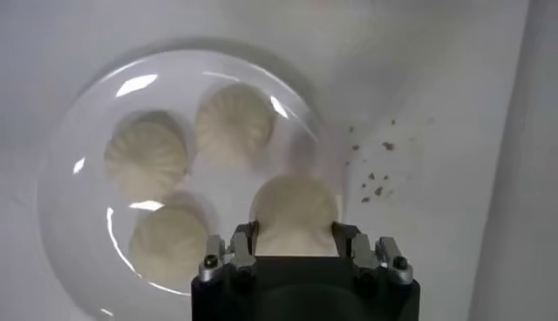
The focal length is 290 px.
- Given the surface at (174, 259) and the surface at (438, 71), return the one closer to the camera.
- The surface at (174, 259).
- What's the distance from my viewpoint to the surface at (16, 19)?
- 29.9 centimetres.
- Estimate how far from the lens the surface at (371, 174) is.
- 34.6 centimetres.
